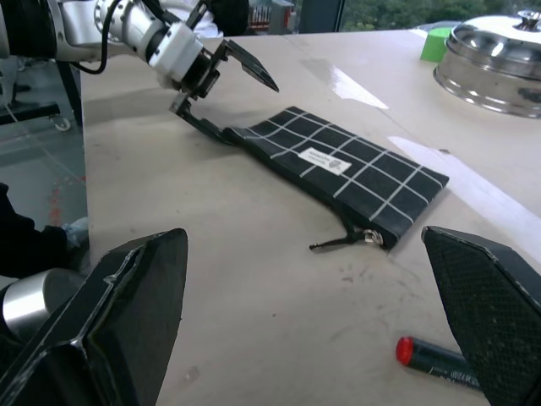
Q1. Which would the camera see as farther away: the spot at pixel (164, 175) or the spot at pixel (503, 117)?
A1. The spot at pixel (503, 117)

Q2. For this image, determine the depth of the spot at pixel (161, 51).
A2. 31.7 cm

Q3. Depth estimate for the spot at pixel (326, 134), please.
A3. 39.5 cm

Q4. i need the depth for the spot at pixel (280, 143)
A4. 37.8 cm

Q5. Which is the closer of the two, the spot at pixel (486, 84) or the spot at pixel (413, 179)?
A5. The spot at pixel (413, 179)

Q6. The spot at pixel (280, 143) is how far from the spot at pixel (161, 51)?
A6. 15.2 cm

